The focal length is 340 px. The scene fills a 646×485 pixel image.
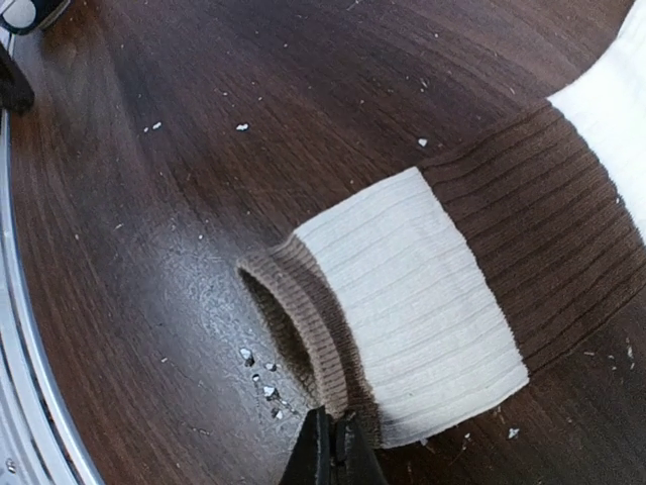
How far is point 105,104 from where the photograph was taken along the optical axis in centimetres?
16.6

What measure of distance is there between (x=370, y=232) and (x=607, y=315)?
0.09m

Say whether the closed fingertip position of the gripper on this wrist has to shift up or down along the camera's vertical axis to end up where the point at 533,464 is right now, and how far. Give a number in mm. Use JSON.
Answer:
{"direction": "down", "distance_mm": 17}

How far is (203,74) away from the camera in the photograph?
0.491 ft

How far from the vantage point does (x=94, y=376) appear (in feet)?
0.40

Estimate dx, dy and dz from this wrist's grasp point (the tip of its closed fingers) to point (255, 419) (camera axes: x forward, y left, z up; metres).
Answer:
(0.011, 0.026, -0.006)

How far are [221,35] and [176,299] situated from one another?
137 mm

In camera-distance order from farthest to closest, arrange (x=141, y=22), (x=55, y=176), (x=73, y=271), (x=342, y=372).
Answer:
(x=141, y=22) → (x=55, y=176) → (x=73, y=271) → (x=342, y=372)

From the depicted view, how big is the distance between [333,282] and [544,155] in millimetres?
88

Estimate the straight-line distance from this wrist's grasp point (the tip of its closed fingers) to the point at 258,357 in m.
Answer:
0.03

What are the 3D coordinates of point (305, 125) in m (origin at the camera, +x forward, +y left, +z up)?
(0.127, 0.009, 0.044)

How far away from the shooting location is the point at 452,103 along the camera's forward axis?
0.12 metres

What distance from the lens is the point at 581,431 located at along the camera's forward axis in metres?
0.08

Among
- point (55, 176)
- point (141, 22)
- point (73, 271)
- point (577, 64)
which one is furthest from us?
point (141, 22)

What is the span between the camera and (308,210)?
0.12 m

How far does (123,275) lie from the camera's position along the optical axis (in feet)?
0.42

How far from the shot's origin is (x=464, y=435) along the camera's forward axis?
88 mm

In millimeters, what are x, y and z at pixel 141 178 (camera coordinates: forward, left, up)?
(140, 86, 29)

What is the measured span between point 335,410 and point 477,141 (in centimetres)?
9.9

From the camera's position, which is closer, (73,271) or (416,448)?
(416,448)

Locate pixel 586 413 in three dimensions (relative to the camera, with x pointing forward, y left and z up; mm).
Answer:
(79, -84, -56)

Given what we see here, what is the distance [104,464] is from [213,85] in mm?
185

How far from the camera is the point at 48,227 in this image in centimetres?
15.1

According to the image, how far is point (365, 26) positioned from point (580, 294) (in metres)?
0.14

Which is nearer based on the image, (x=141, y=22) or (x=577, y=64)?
(x=577, y=64)

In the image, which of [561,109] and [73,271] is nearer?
[561,109]

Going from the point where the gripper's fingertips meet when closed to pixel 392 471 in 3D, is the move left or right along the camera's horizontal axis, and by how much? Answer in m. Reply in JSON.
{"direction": "right", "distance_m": 0.019}
